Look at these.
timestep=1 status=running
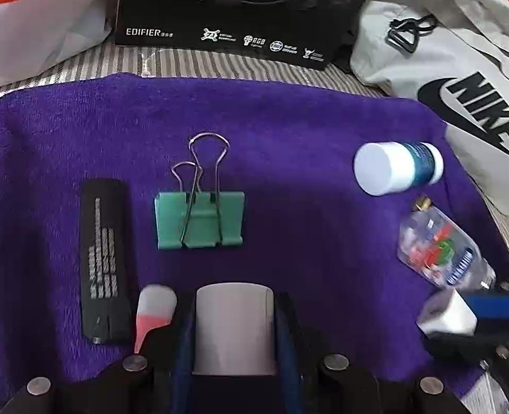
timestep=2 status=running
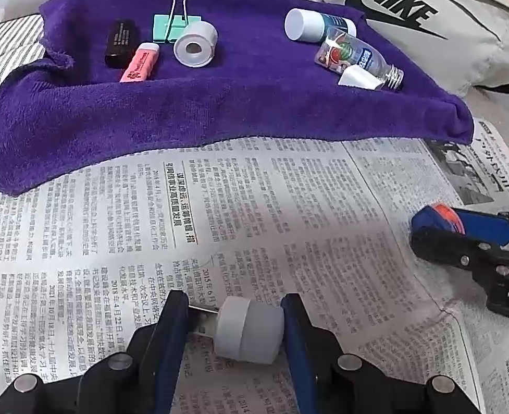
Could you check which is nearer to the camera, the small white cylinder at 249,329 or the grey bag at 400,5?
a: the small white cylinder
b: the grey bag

a

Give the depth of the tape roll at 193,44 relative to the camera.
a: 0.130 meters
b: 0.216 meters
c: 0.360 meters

b

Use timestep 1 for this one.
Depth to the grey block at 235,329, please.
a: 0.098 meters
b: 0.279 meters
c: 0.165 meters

a

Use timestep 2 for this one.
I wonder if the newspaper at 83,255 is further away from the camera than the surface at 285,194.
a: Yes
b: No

b

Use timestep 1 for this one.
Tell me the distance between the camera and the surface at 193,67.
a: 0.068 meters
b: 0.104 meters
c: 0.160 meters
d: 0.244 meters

d

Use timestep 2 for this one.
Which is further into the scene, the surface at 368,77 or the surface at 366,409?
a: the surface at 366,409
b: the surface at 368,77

b

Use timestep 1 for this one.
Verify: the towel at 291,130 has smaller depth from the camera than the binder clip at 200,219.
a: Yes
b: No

b

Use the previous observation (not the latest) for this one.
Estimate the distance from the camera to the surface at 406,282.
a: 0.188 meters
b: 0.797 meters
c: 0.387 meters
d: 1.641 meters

a

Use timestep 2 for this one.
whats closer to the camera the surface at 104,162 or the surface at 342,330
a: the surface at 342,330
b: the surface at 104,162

a

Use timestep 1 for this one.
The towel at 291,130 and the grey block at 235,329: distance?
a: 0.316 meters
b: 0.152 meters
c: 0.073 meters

b

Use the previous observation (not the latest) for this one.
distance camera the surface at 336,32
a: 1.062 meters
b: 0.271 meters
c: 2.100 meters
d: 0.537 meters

b

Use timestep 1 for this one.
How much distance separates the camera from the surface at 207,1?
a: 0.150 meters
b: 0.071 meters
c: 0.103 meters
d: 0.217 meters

d

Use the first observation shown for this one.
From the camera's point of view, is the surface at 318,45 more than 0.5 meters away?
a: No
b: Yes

a

